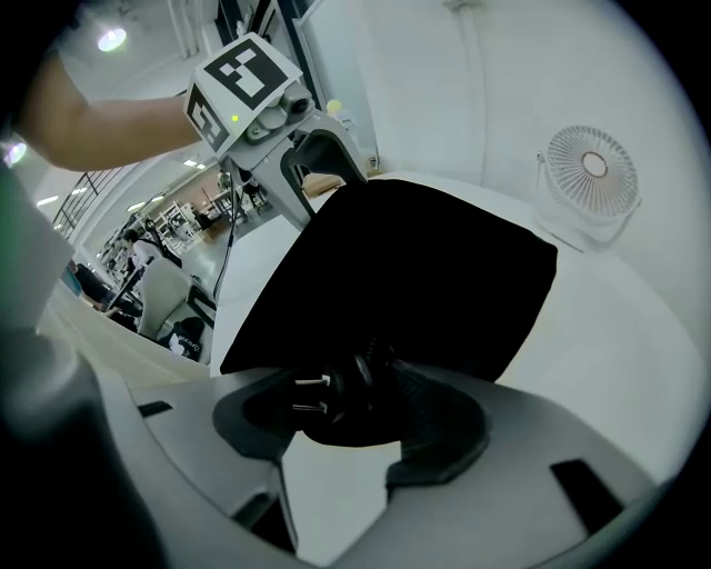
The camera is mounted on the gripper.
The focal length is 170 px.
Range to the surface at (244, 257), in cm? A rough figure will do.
Somewhere near 33 centimetres.
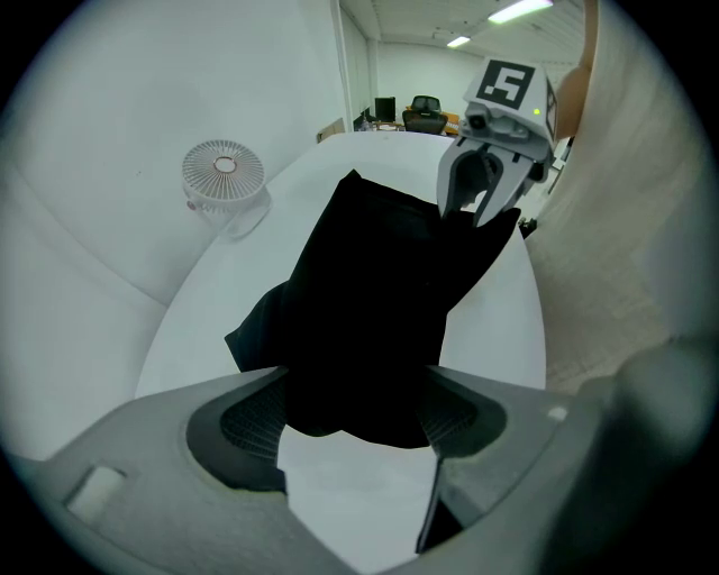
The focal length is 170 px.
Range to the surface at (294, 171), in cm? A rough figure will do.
Somewhere near 42 centimetres.
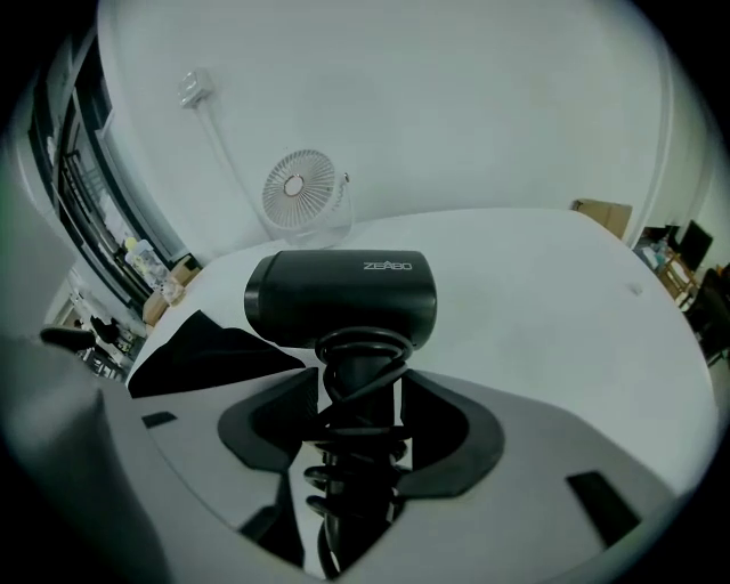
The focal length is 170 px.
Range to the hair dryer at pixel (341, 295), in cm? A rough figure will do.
Somewhere near 10 centimetres.
